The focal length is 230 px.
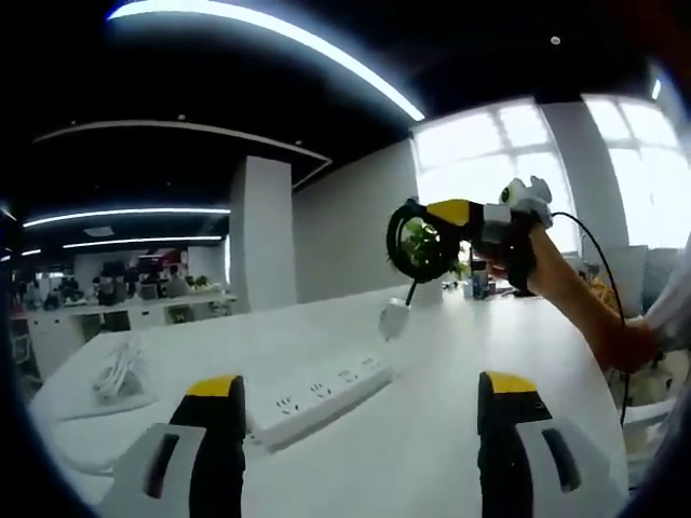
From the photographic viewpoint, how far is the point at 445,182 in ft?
7.376

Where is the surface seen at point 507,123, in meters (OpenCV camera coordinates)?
(1.618, -1.570, 1.641)

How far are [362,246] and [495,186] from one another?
1.841 meters

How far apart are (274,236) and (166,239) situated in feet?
10.247

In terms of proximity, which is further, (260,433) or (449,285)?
(449,285)

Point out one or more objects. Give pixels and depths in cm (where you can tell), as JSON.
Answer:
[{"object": "white desk", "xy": [454, 432], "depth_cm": 16.0}, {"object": "power strip", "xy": [315, 394], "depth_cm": 22.1}, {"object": "green plant", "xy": [432, 250]}, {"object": "white pillar", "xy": [262, 232], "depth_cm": 286.0}, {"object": "charger", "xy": [394, 319], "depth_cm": 32.9}]

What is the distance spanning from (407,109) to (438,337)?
7.593 ft

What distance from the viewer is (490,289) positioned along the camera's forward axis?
2.747 feet

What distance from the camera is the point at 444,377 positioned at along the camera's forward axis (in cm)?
28.0

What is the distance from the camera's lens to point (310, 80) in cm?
168.5

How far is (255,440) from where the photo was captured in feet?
0.533

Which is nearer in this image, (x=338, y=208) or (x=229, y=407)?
(x=229, y=407)

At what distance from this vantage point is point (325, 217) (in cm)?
347.6

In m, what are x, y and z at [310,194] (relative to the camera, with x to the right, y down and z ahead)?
(-0.777, -1.306, 3.710)

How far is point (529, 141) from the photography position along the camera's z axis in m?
1.537

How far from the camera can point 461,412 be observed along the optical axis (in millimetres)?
188

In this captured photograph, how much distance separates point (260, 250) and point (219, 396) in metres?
3.031

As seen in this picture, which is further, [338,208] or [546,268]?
[338,208]
